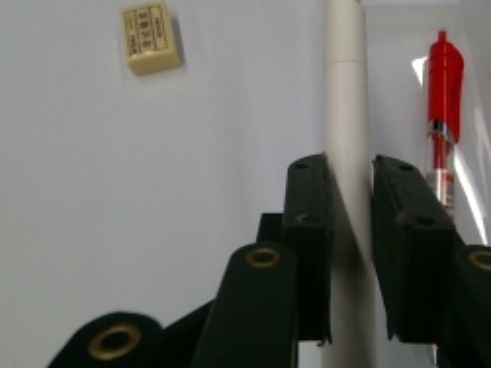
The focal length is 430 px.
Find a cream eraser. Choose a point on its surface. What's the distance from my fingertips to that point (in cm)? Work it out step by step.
Where the fingertips would meet: at (340, 183), depth ~ 11.2 cm
Cream eraser: at (153, 55), depth ~ 19.9 cm
Forward = object depth - fingertip depth = 19.9 - 11.2 = 8.7 cm
Right of the fingertips ~ -8.0 cm
Down from the fingertips ~ -5.5 cm
Total distance = sqrt(forward**2 + right**2 + down**2) = sqrt(8.7**2 + (-8.0)**2 + (-5.5)**2) = 13.0 cm
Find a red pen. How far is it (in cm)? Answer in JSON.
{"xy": [443, 55], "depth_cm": 19.9}
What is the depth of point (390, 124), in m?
0.197
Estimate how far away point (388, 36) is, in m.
0.217
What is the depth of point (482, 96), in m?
0.203
